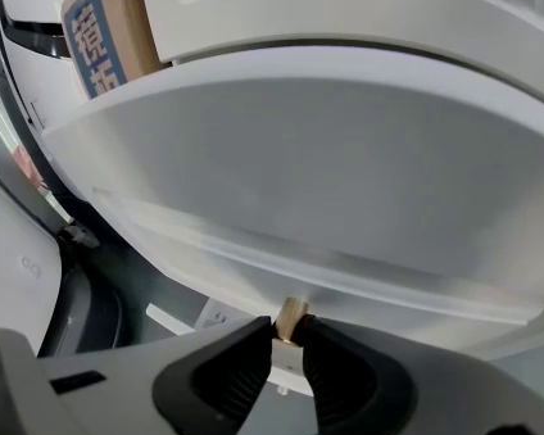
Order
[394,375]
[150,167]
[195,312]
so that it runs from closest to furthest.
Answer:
[394,375]
[150,167]
[195,312]

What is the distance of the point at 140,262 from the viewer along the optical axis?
0.641 meters

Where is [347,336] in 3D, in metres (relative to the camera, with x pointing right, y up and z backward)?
(0.033, -0.054, -0.075)

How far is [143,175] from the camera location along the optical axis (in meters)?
0.088

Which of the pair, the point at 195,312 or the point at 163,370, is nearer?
the point at 163,370

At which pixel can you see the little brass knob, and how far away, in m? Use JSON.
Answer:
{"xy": [290, 312], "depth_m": 0.104}

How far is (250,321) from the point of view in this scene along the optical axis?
0.306 ft

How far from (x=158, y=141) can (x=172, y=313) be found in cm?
59.9

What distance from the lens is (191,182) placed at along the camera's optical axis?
0.076m

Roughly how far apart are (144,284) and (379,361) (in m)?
0.730

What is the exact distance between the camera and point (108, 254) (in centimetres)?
68.9

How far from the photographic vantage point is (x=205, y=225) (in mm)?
99

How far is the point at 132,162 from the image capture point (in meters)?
0.085

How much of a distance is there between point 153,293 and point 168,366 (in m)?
0.646

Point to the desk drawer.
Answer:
(385, 193)

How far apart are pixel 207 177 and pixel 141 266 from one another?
744 mm

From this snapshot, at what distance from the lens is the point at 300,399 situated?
33.0cm

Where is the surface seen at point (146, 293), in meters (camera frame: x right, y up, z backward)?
(-0.416, -0.244, -0.560)

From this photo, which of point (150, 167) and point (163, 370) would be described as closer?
point (163, 370)
